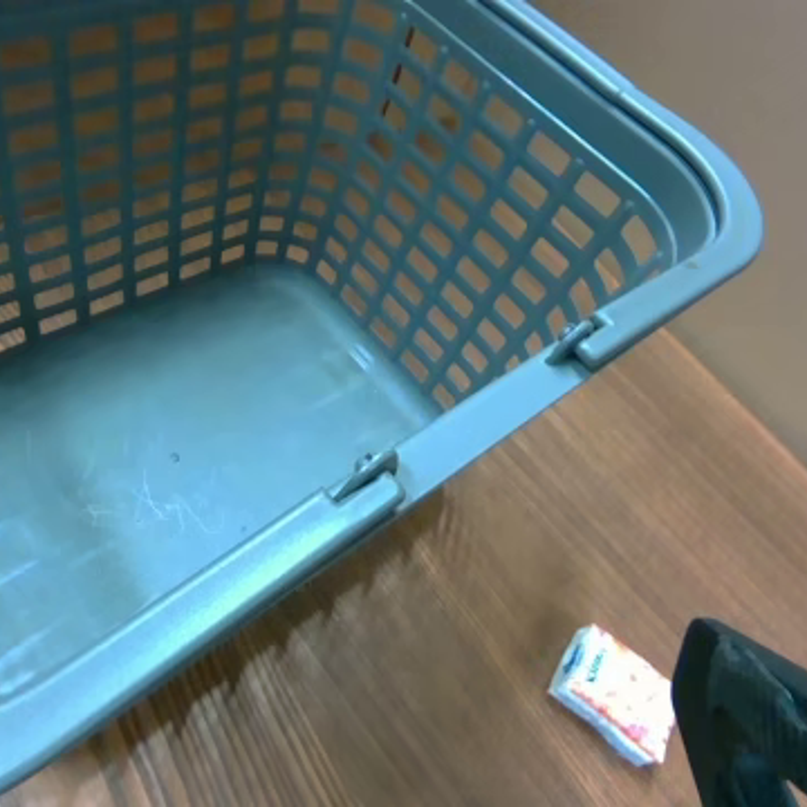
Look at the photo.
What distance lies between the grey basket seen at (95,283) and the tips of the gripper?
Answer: About 0.425 meters
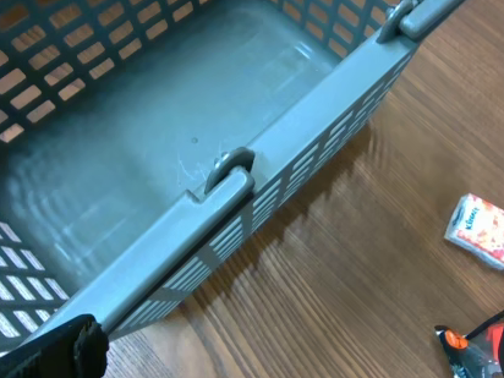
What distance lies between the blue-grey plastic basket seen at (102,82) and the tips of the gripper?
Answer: About 0.408 meters
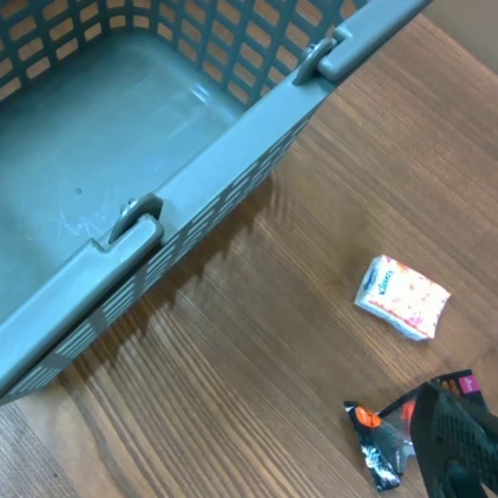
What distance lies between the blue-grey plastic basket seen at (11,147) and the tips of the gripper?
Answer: About 0.392 meters
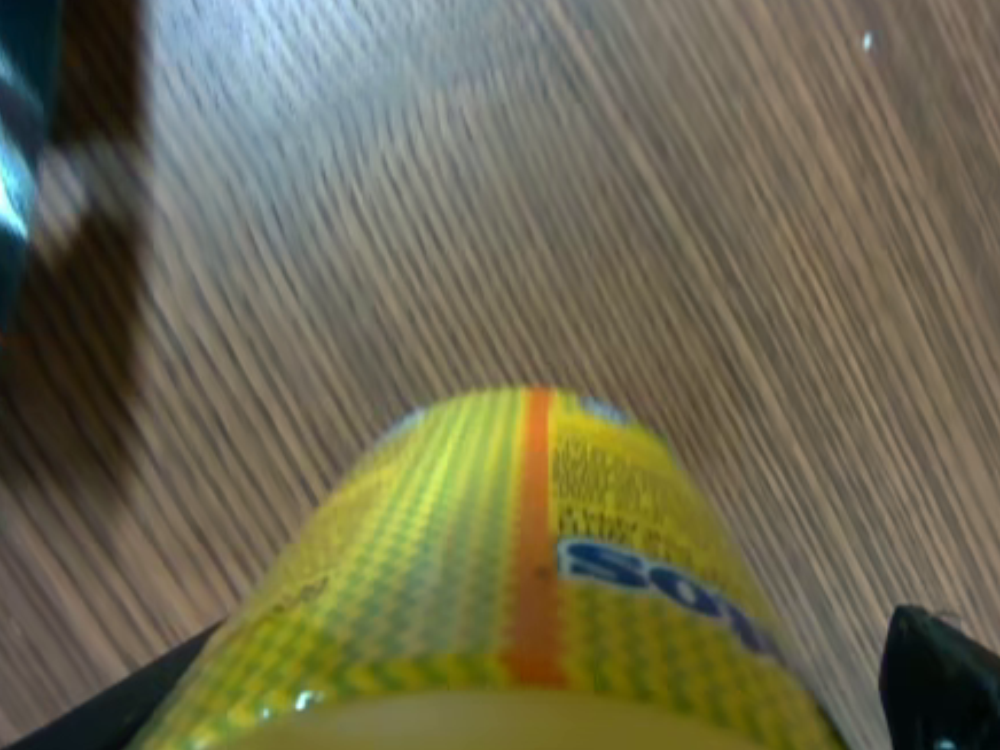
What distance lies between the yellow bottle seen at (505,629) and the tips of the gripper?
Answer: About 0.041 meters
